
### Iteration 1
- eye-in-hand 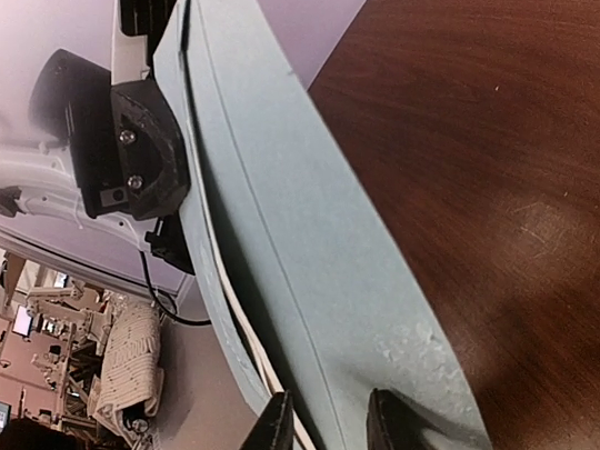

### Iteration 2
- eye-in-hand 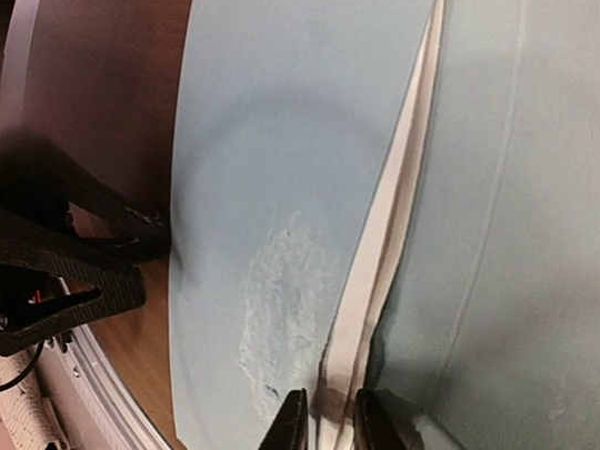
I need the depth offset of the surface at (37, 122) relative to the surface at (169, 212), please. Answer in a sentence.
The difference in camera distance, the surface at (37, 122) minus the surface at (169, 212), is 15.5 cm.
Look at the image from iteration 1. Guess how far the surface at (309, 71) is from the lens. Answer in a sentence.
Measured from the camera, the surface at (309, 71) is 62.9 cm away.
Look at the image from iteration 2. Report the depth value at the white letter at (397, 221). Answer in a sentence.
The estimated depth of the white letter at (397, 221) from the camera is 8.0 cm.
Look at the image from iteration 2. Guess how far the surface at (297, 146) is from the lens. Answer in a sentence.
The surface at (297, 146) has a depth from the camera of 9.6 cm.
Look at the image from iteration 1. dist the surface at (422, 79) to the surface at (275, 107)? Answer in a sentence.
A string stretched from the surface at (422, 79) to the surface at (275, 107) would measure 33.4 cm.
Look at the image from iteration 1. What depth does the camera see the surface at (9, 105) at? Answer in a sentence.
The camera sees the surface at (9, 105) at a depth of 48.5 cm.
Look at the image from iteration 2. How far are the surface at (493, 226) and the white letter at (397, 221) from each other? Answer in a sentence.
The white letter at (397, 221) lies at a distance from the surface at (493, 226) of about 2.1 cm.
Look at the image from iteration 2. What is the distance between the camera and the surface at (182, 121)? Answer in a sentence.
The photo places the surface at (182, 121) at a depth of 12.8 cm.
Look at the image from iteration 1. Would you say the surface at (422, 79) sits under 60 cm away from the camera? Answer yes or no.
Yes.
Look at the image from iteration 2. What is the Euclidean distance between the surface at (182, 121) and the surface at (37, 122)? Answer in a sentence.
The distance of the surface at (182, 121) from the surface at (37, 122) is about 27.9 cm.
